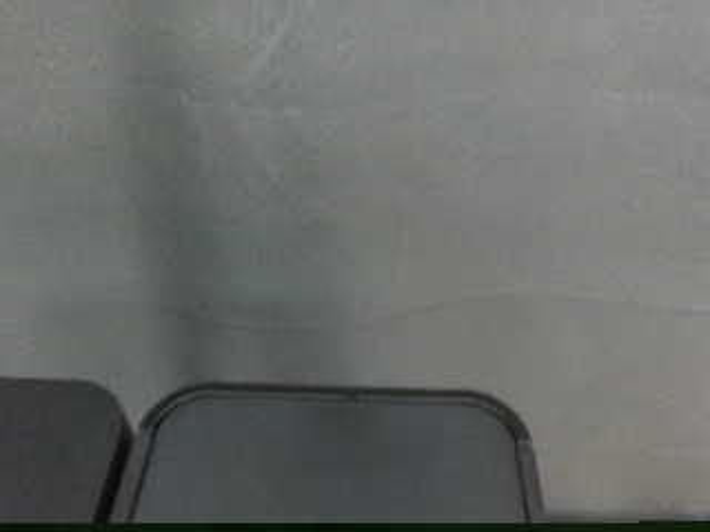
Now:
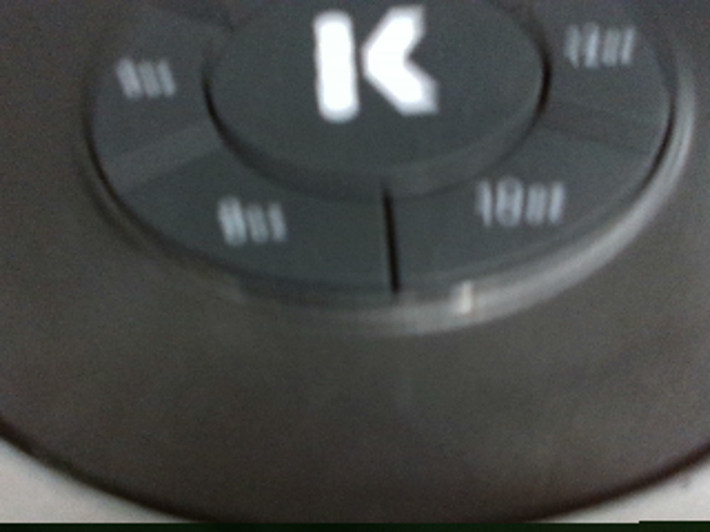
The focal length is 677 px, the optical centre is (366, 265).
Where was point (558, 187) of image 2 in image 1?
out of view
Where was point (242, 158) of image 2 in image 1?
out of view
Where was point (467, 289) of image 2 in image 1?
out of view
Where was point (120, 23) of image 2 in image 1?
out of view
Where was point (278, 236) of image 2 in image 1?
out of view
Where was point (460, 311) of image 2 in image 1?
out of view
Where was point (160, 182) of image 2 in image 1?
out of view
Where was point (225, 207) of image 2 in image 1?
out of view
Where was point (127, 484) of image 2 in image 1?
out of view
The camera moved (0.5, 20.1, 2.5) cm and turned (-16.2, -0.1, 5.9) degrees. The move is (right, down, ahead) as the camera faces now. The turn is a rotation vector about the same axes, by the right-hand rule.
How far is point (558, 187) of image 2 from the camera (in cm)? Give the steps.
In image 1: out of view, so can't triangulate
Estimated depth ~ 6.9 cm
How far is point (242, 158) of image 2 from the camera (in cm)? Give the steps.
In image 1: out of view, so can't triangulate
Estimated depth ~ 7.3 cm
